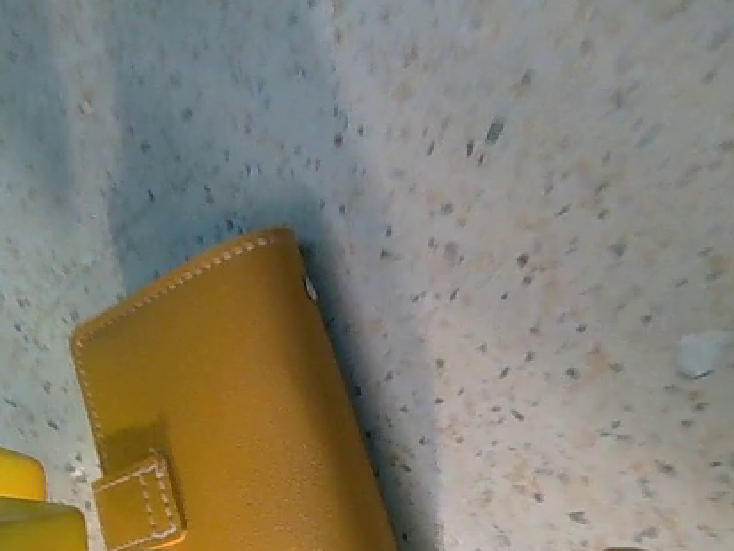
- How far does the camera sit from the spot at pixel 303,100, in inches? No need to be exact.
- Maybe 7in.
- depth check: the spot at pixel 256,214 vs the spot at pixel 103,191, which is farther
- I think the spot at pixel 103,191.
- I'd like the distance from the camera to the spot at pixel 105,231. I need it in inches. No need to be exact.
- Roughly 9in.
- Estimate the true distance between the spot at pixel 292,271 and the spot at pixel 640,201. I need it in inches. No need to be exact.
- That's roughly 3in.
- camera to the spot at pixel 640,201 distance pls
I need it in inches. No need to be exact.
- The spot at pixel 640,201 sits about 5in away.
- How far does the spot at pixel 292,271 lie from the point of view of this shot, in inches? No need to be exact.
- Looks like 7in.
